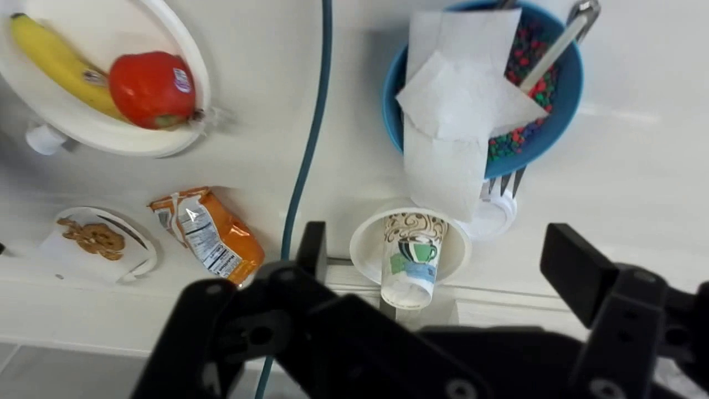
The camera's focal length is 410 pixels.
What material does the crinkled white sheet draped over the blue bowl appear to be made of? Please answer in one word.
Paper
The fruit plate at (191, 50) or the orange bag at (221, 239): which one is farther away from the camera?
The orange bag.
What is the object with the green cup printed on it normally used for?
It is normally used for holding a drink.
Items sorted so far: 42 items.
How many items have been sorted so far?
So far, 42 items have been sorted.
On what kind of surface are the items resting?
The items are resting on a smooth white surface.
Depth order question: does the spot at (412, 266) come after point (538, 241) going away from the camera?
No.
